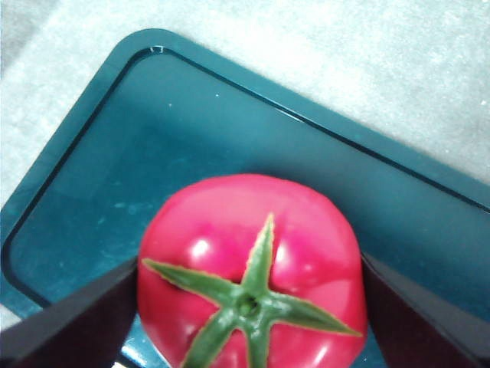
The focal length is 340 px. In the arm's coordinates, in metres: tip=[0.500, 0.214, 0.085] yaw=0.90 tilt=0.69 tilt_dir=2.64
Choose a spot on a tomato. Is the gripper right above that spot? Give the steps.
Tomato: pixel (249, 268)
Spot straight below the gripper: (253, 265)
Error right in the picture ~ 0.003 m
Error up in the picture ~ -0.003 m
Picture right, in the arm's axes = (cos(yaw), sin(yaw)) = (cos(0.90), sin(0.90)) = (0.622, 0.783)
Picture up, in the arm's axes = (-sin(yaw), cos(yaw)) = (-0.783, 0.622)
Move = error right * picture right + error up * picture up = 0.003 * (0.622, 0.783) + (-0.003) * (-0.783, 0.622) = (0.004, 0.000) m
Goal = tip + move = (0.500, 0.214) + (0.004, 0.000) = (0.504, 0.214) m
Distance to move = sqrt(0.004**2 + 0.000**2) = 0.004 m
Lined up (within 0.02 m)? 0.004 < 0.02, so yes
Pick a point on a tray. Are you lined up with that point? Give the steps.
Tray: pixel (115, 153)
Spot straight below the gripper: (253, 265)
Error right in the picture ~ -0.076 m
Error up in the picture ~ 0.059 m
Picture right, in the arm's axes = (cos(yaw), sin(yaw)) = (cos(0.90), sin(0.90)) = (0.622, 0.783)
Picture up, in the arm's axes = (-sin(yaw), cos(yaw)) = (-0.783, 0.622)
Move = error right * picture right + error up * picture up = -0.076 * (0.622, 0.783) + 0.059 * (-0.783, 0.622) = (-0.093, -0.023) m
Goal = tip + move = (0.500, 0.214) + (-0.093, -0.023) = (0.407, 0.191) m
Distance to move = sqrt((-0.093)**2 + (-0.023)**2) = 0.096 m
Lined up (within 0.02 m)? 0.096 >= 0.02, so no
